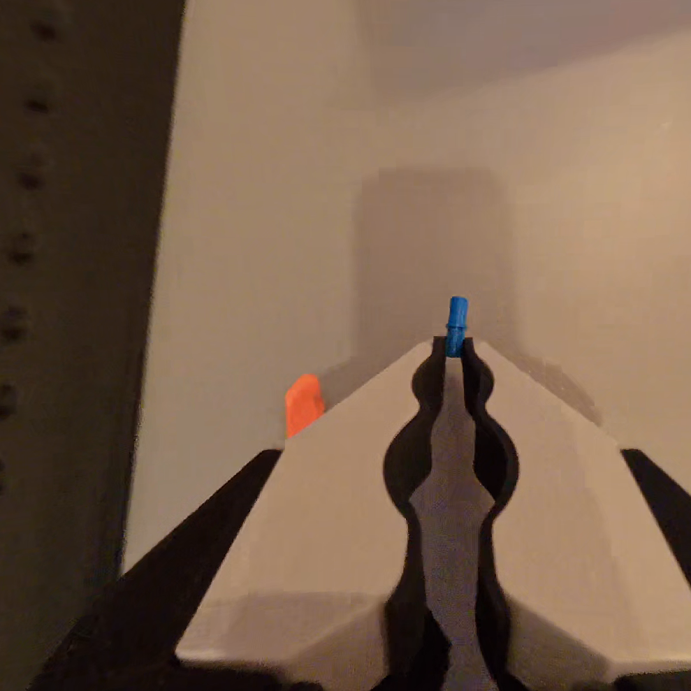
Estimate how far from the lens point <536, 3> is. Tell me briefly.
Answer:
It's 177 mm away.
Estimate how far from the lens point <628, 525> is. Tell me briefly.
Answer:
It's 72 mm away.
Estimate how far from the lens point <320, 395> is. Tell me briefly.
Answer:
It's 175 mm away.
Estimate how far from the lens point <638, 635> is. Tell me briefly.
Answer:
It's 57 mm away.
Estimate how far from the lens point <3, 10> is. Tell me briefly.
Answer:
It's 192 mm away.
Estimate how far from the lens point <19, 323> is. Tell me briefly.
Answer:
It's 179 mm away.
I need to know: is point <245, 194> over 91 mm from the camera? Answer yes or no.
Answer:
Yes.
